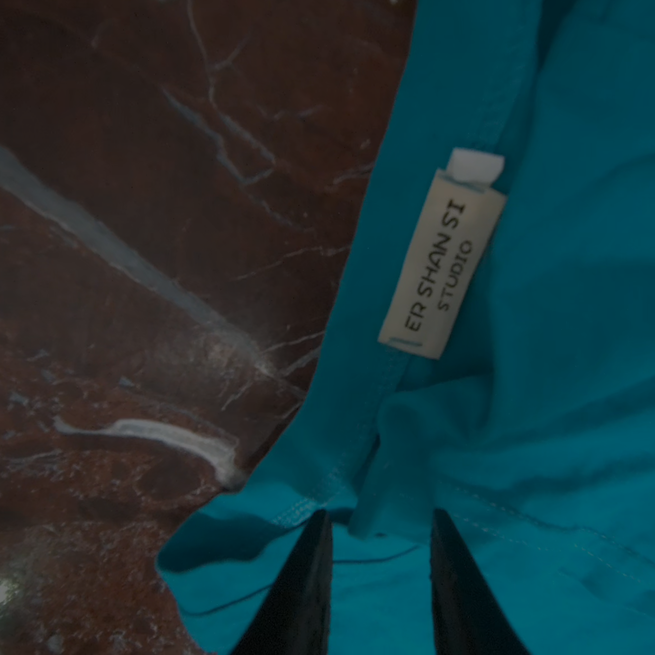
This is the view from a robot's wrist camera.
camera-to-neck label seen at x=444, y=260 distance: 8.5 centimetres.
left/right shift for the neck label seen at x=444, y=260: Right by 1.5 centimetres.
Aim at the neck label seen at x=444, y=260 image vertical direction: Up.
